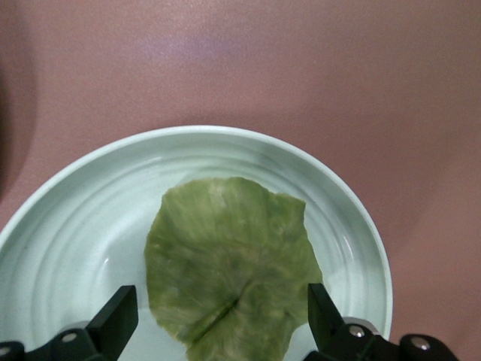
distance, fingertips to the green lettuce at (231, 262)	3.0 cm
